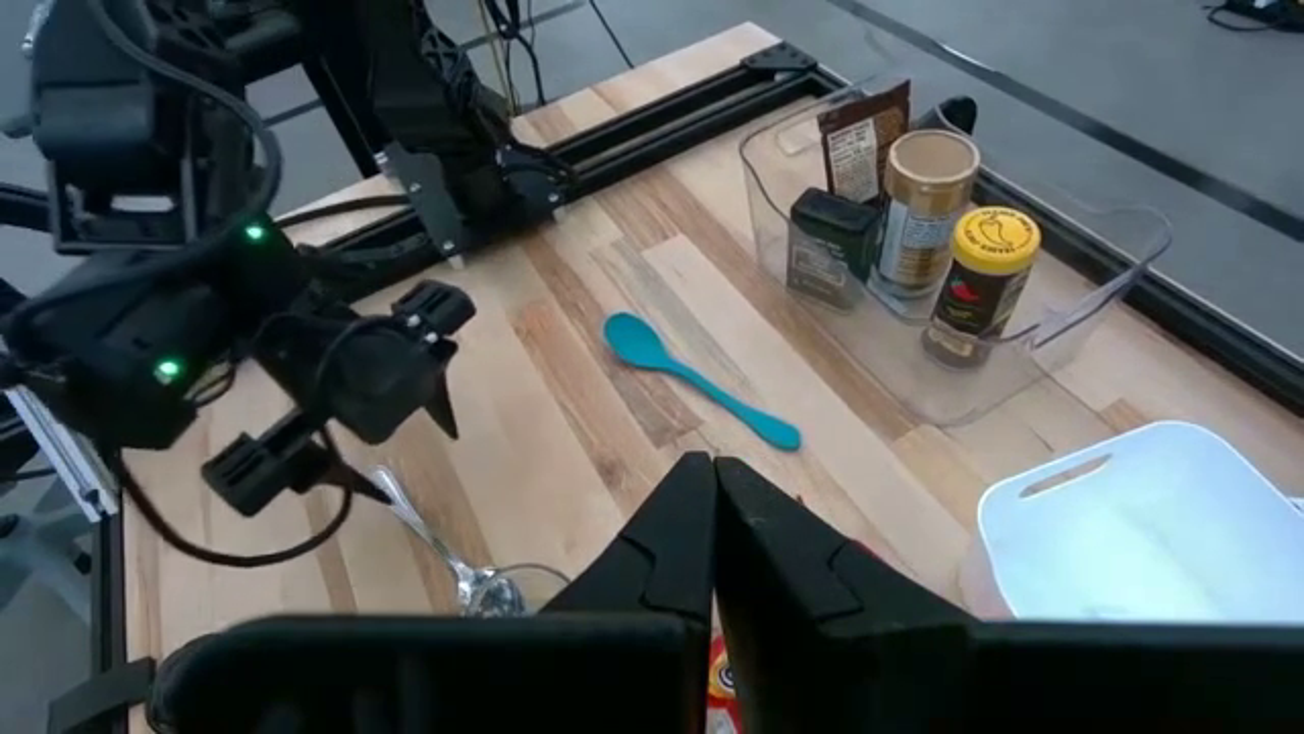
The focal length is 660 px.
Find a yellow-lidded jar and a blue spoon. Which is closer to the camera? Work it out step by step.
Yellow-lidded jar: pixel (999, 233), depth ≈ 40.0 cm
Blue spoon: pixel (636, 345), depth ≈ 51.8 cm
Comparison: 40.0 < 51.8
Answer: yellow-lidded jar
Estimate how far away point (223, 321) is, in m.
0.311
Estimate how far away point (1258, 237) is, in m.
1.705
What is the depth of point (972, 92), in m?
2.240
